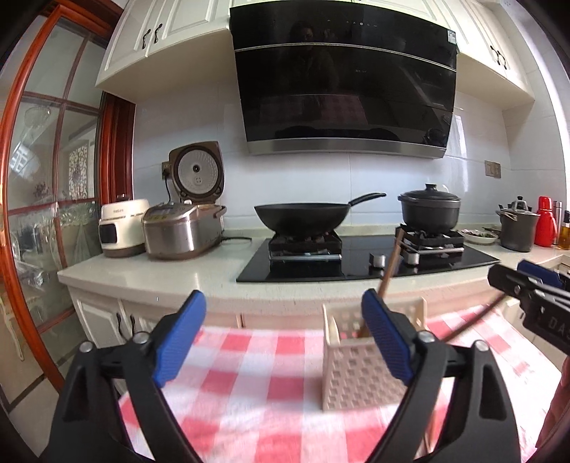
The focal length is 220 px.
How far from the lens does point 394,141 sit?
780mm

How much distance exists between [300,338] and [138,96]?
1.377m

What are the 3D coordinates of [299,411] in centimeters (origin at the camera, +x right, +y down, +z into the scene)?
(2.2, 25.4, 23.9)

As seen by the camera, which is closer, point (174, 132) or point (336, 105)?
point (336, 105)

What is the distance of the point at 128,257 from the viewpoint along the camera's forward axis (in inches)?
28.28

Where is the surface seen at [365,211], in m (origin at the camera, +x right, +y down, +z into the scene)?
(0.372, -0.107, 0.959)

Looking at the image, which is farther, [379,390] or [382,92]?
[382,92]

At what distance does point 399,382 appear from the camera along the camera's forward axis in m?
0.208

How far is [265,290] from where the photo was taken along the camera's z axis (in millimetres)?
454

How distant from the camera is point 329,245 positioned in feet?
2.086

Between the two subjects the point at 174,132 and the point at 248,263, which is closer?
the point at 248,263

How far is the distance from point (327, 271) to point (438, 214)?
405mm

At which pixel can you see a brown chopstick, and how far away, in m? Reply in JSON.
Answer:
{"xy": [390, 263], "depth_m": 0.271}

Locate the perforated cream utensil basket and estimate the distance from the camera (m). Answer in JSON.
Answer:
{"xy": [356, 370], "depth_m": 0.208}

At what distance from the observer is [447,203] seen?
54.3cm

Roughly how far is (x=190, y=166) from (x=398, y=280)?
2.918ft

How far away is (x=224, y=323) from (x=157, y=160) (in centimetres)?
96.5

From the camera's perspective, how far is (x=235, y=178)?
97.5 cm

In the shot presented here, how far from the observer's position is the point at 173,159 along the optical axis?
2.777 ft

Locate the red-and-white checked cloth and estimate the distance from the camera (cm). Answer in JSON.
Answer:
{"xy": [249, 373], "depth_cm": 32.3}
